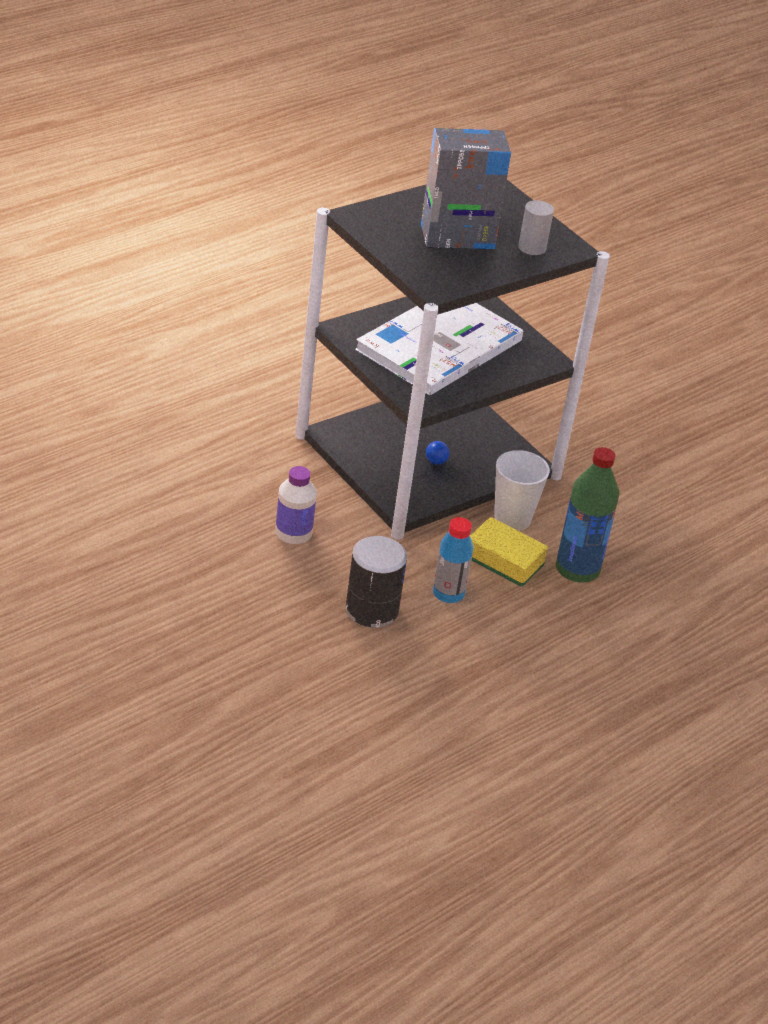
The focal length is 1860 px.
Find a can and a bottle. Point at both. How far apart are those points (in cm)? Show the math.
Can: at (376, 581), depth ≈ 249.2 cm
Bottle: at (589, 520), depth ≈ 259.5 cm
Gap across the image ≈ 30.7 cm
Depth gap = 259.5 − 249.2 = 10.3 cm
Straight-line distance = √(gap across the image² + depth gap²) = √(30.7² + 10.3²) = 32.4 cm
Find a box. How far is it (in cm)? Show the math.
Location: (465, 188)
Edge pixels: (457, 247), (474, 129)
Apparent size = √((474 − 457)² + (247 − 129)²) = 119 px
Real size ≈ 16.2 cm
Depth = focal length × real size ÷ apparent size = 1860 × 16.2 ÷ 119 = 253.2 cm
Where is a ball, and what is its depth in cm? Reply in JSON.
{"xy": [437, 452], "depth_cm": 279.1}
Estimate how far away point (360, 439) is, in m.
2.842
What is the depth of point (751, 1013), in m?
2.134
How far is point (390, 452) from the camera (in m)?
2.826
